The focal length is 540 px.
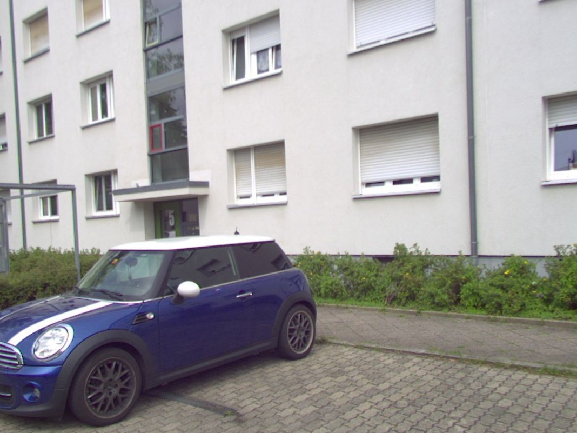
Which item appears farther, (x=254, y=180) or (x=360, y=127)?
(x=254, y=180)

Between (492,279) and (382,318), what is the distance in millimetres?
1737

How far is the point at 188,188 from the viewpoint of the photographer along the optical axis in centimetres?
1274

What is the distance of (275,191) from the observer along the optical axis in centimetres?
1237

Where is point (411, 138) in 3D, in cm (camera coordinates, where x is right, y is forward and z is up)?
(229, 1050, 142)

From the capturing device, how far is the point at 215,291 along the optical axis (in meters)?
5.04

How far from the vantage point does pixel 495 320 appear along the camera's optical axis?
293 inches

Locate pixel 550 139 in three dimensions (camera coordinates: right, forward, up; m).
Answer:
(4.17, 9.13, 1.19)

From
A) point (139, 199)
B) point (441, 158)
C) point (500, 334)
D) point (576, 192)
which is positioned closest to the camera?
point (500, 334)

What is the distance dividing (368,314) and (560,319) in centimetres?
250

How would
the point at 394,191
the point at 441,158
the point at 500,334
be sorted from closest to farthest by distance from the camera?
the point at 500,334, the point at 441,158, the point at 394,191

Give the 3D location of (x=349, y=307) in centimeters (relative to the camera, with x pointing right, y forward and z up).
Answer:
(98, 881, -143)

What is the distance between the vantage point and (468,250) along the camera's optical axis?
9.58 m

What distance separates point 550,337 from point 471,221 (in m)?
3.45

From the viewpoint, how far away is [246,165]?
12.9 metres

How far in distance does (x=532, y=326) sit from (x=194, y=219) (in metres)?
9.14

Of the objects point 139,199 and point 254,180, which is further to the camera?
point 139,199

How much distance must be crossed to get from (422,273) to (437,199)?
1561 mm

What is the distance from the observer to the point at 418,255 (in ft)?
32.1

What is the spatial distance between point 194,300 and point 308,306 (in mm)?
1700

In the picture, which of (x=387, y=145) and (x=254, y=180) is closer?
(x=387, y=145)

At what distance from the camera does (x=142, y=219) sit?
14.8 metres

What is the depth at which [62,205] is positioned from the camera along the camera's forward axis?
676 inches
